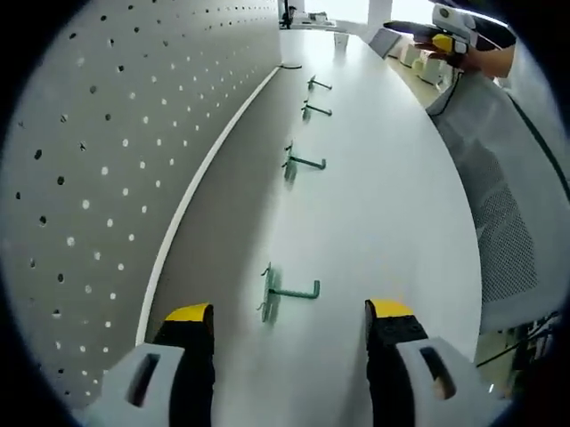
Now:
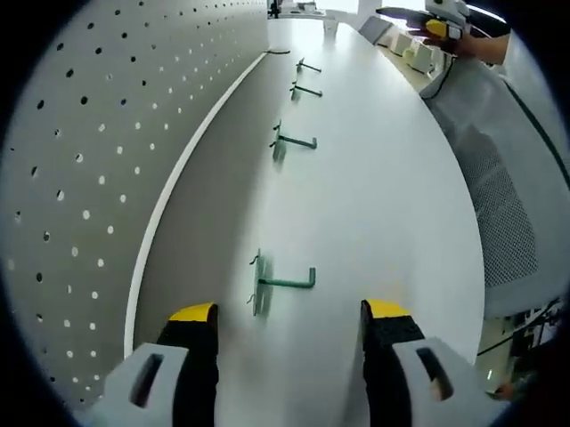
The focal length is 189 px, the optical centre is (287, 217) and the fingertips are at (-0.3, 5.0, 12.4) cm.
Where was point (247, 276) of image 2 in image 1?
[257, 286]
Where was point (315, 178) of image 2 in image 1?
[323, 197]
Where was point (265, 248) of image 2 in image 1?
[275, 262]
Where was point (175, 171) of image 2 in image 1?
[190, 187]
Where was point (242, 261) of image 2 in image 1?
[253, 273]
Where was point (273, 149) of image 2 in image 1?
[285, 170]
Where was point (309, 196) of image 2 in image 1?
[317, 214]
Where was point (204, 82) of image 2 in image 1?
[220, 99]
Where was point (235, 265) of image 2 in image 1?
[247, 276]
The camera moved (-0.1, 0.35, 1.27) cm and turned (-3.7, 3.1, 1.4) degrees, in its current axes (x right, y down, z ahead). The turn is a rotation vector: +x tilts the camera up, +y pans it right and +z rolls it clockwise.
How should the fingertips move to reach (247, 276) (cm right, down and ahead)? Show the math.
In image 1: (257, 286)
Lens distortion: small
Corrected for the turn = (257, 286) rotated by (3.7, -3.1, -1.4) degrees = (249, 274)
Disparity in x = 249 - 247 = 2 px, too small to triangulate
Depth by eye ~ 13.0 cm
Right of the camera ~ -3.0 cm
Down from the camera ~ 4.3 cm
From the fingertips = (right, down, depth) - fingertips = (-3.0, 4.3, 13.0) - (-0.3, 5.0, 12.4) = (-2.7, -0.7, 0.6) cm
Between the fingers? maybe
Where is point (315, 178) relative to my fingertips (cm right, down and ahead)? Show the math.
In image 1: (323, 197)
Lens distortion: small
Corrected for the turn = (323, 197) rotated by (3.7, -3.1, -1.4) degrees = (312, 184)
Disparity in y = 184 - 178 = 6 px, too small to triangulate
Depth by eye ~ 16.5 cm
Right of the camera = (x - centre x) * depth / focal length = (315 - 287) * 16.5 / 189 = 2.4 cm
Down from the camera = (y - centre y) * depth / focal length = (178 - 217) * 16.5 / 189 = -3.4 cm
From the fingertips = (right, down, depth) - fingertips = (2.4, -3.4, 16.5) - (-0.3, 5.0, 12.4) = (2.7, -8.4, 4.1) cm
Between the fingers? no
